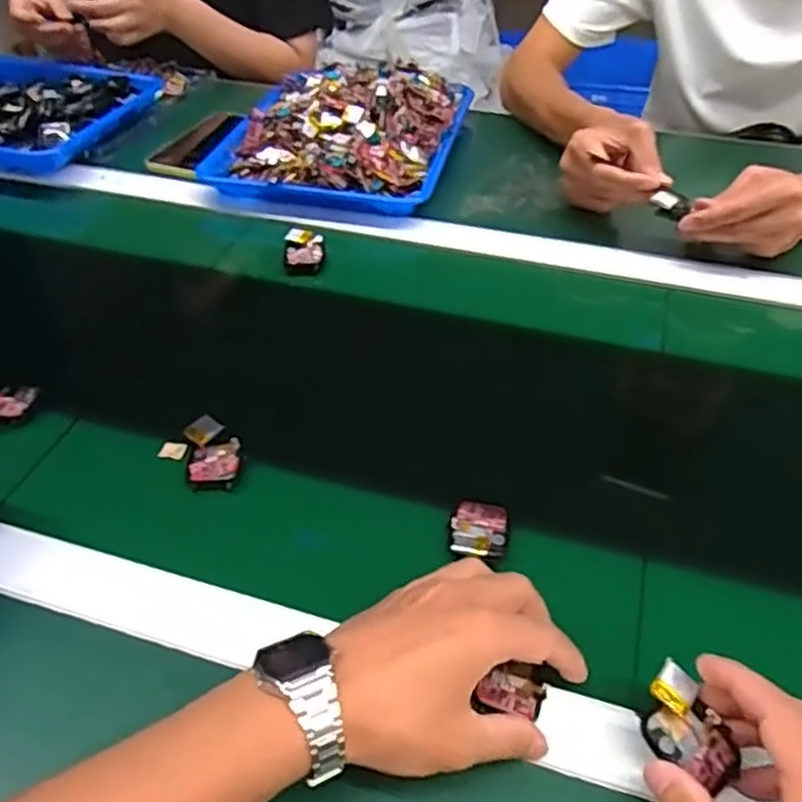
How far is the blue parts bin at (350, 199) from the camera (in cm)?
82.1
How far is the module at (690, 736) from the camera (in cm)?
34.0
